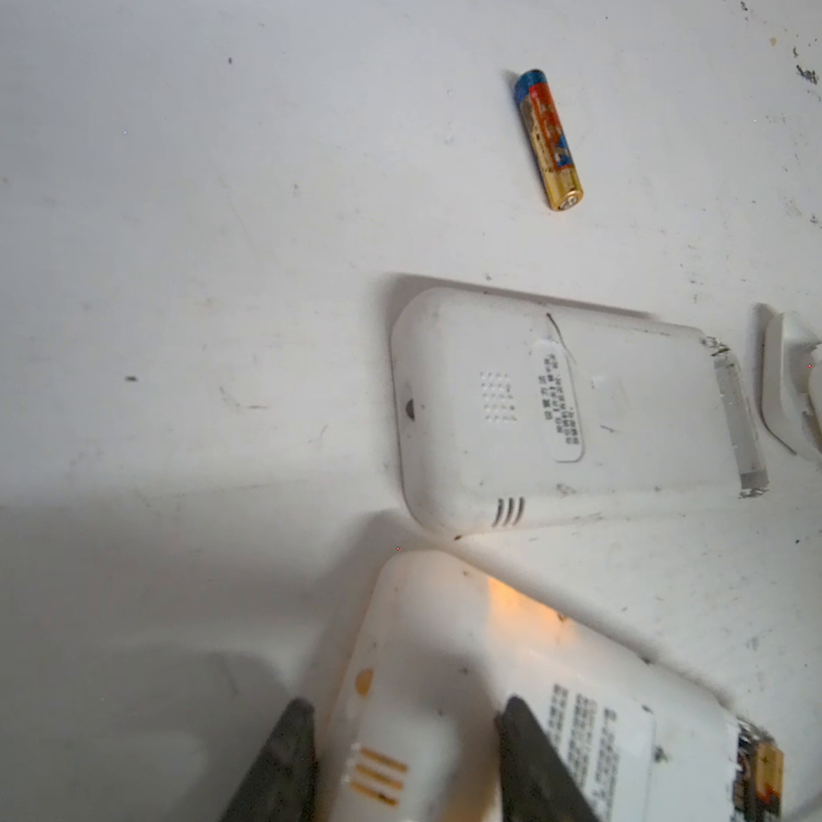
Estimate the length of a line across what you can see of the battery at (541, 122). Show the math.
True span ≈ 4.3 cm
Opposite edges: (525, 73), (570, 207)
Span in the image = √((570 - 525)² + (207 - 73)²) = 141 px
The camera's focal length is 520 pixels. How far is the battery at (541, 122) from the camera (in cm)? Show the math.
Distance = focal length · true span / span in the image = 520 · 4.3 / 141 = 15.9 cm
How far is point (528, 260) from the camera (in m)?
0.155
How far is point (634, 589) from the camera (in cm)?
14.5
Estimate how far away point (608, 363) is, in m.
0.138
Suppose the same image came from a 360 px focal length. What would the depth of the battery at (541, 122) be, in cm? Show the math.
Distance = focal length · true span / span in the image = 360 · 4.3 / 141 = 11.0 cm
